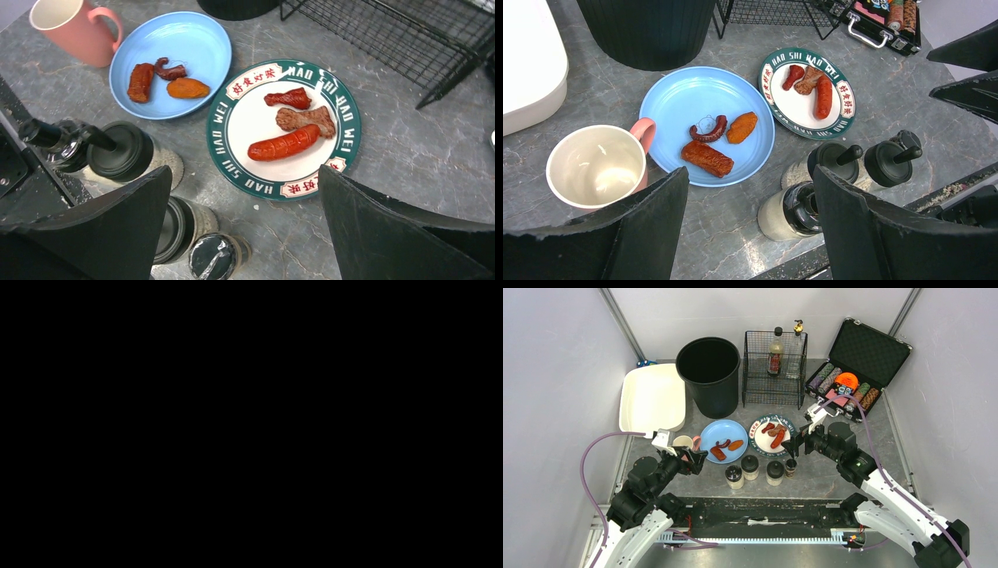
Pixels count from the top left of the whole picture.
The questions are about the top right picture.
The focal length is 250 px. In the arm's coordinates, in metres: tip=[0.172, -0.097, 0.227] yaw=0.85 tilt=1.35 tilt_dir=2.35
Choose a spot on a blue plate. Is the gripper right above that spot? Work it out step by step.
Blue plate: pixel (696, 96)
Going straight down, the gripper lands at: (704, 224)
Gap right in the picture ~ -0.031 m
Gap up in the picture ~ 0.194 m
Picture right, in the arm's axes = (cos(yaw), sin(yaw)) = (cos(0.85), sin(0.85)) = (0.660, 0.751)
Picture up, in the arm's axes = (-sin(yaw), cos(yaw)) = (-0.751, 0.660)
Move = gap right * picture right + gap up * picture up = -0.031 * (0.660, 0.751) + 0.194 * (-0.751, 0.660) = (-0.166, 0.105) m
Target = tip + move = (0.172, -0.097) + (-0.166, 0.105) = (0.006, 0.008) m
Distance to move = sqrt((-0.166)**2 + 0.105**2) = 0.196 m
Lined up (within 0.02 m)? 0.196 >= 0.02, so no
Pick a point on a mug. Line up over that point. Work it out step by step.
Mug: pixel (596, 166)
Going straight down, the gripper lands at: (704, 224)
Gap right in the picture ~ -0.134 m
Gap up in the picture ~ 0.054 m
Picture right, in the arm's axes = (cos(yaw), sin(yaw)) = (cos(0.85), sin(0.85)) = (0.660, 0.751)
Picture up, in the arm's axes = (-sin(yaw), cos(yaw)) = (-0.751, 0.660)
Move = gap right * picture right + gap up * picture up = -0.134 * (0.660, 0.751) + 0.054 * (-0.751, 0.660) = (-0.129, -0.065) m
Target = tip + move = (0.172, -0.097) + (-0.129, -0.065) = (0.043, -0.162) m
Distance to move = sqrt((-0.129)**2 + (-0.065)**2) = 0.144 m
Lined up before the move (within 0.02 m)? 0.144 >= 0.02, so no
